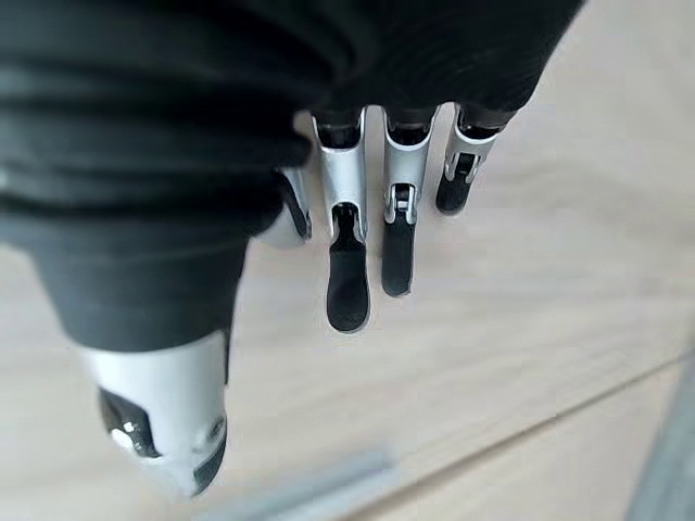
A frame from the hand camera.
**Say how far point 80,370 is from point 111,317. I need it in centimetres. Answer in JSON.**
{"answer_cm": 10.1}

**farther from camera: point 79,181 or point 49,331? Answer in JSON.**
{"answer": "point 49,331"}

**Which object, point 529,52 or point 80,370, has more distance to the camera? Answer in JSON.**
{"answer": "point 80,370"}

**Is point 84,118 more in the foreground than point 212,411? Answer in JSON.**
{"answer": true}

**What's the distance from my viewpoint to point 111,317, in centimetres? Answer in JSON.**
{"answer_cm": 4.8}

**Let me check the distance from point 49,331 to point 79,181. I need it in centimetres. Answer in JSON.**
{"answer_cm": 11.3}

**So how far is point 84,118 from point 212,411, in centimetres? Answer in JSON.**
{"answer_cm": 5.4}

